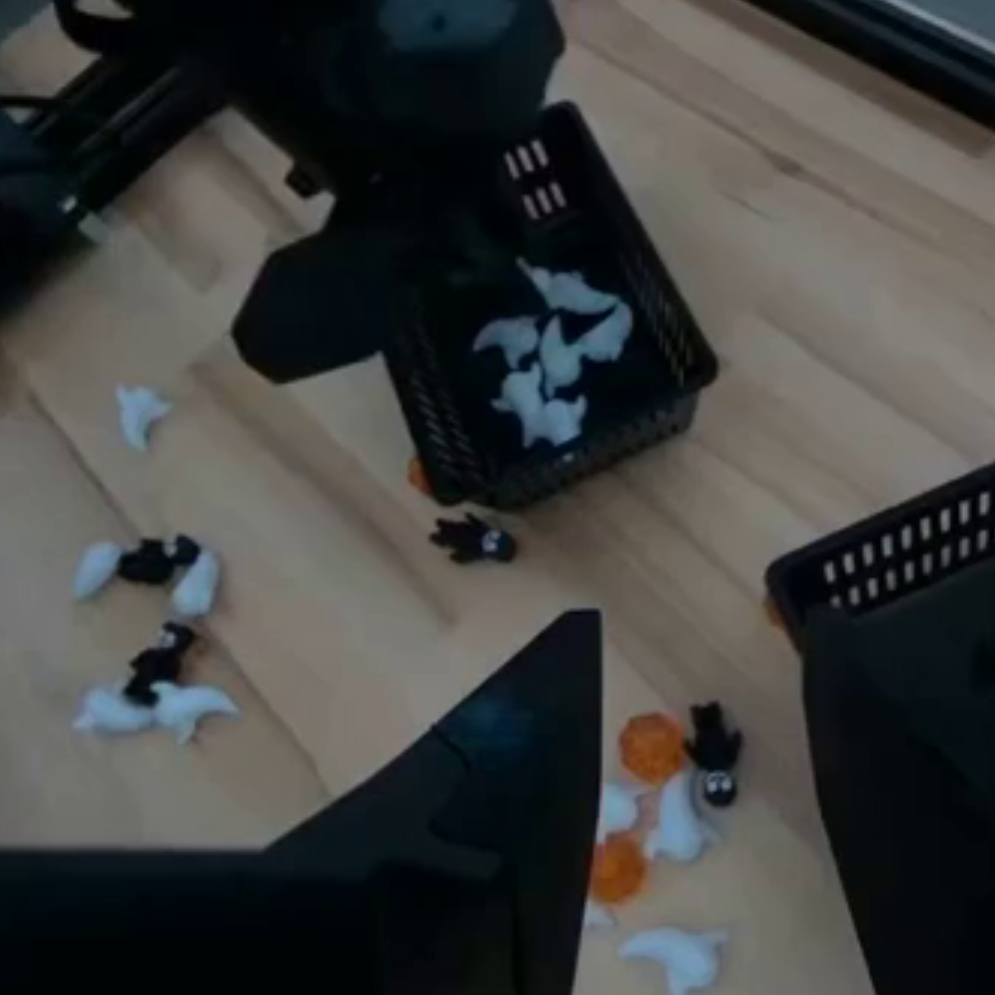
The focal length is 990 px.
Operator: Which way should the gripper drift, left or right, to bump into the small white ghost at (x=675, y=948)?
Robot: right
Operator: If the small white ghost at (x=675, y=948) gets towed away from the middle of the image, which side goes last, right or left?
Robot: left
